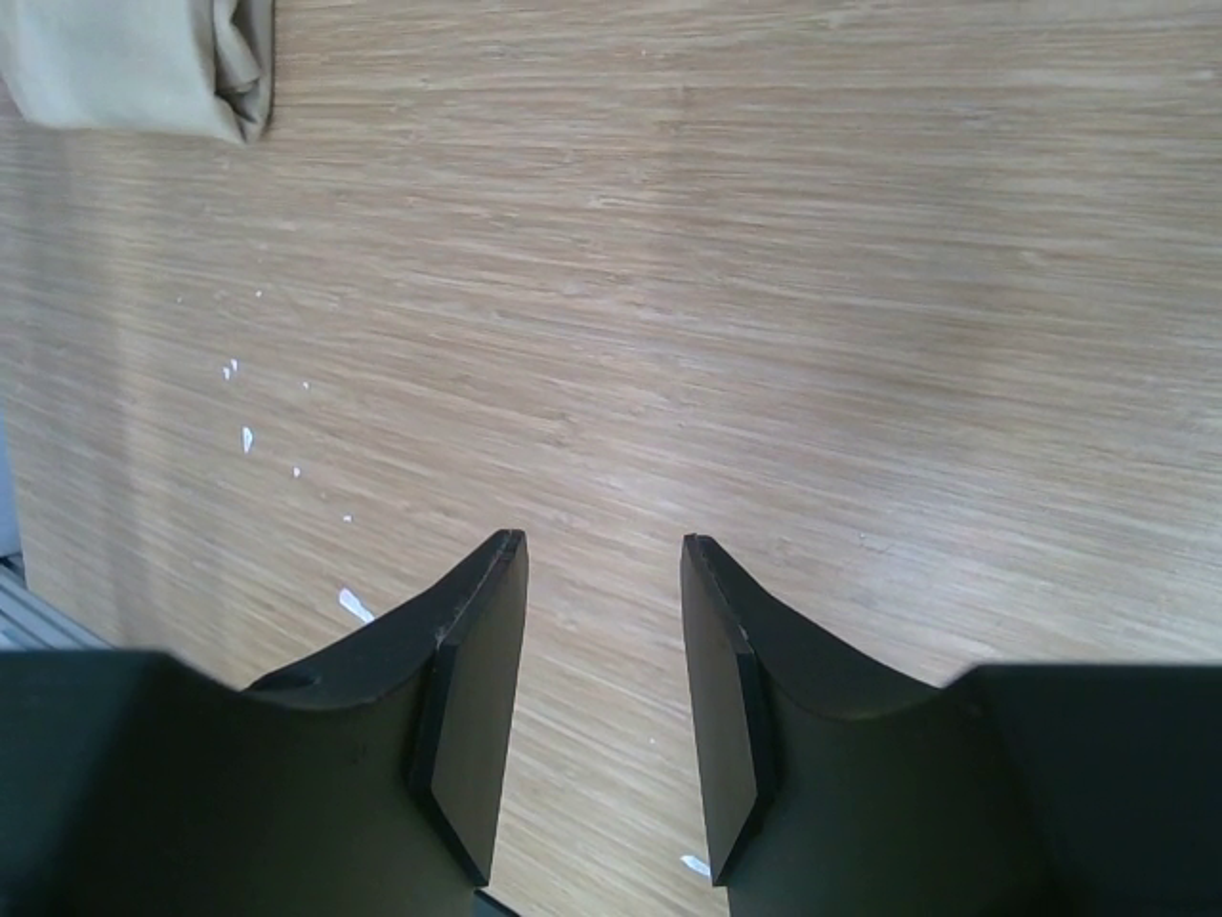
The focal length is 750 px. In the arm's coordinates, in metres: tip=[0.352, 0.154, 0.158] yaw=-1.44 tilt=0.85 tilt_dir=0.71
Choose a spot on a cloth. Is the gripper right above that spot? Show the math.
Cloth: at (128, 65)
Going straight down, the gripper lands at: (816, 445)
Gap right in the picture ~ -0.390 m
Gap up in the picture ~ 0.179 m
Picture right, in the arm's axes = (cos(yaw), sin(yaw)) = (cos(-1.44), sin(-1.44)) = (0.130, -0.991)
Picture up, in the arm's axes = (-sin(yaw), cos(yaw)) = (0.991, 0.130)
Move = gap right * picture right + gap up * picture up = -0.390 * (0.130, -0.991) + 0.179 * (0.991, 0.130) = (0.127, 0.410) m
Goal = tip + move = (0.352, 0.154) + (0.127, 0.410) = (0.479, 0.564) m
Distance to move = sqrt(0.127**2 + 0.410**2) = 0.429 m
Lined up (within 0.02 m)? 0.429 >= 0.02, so no
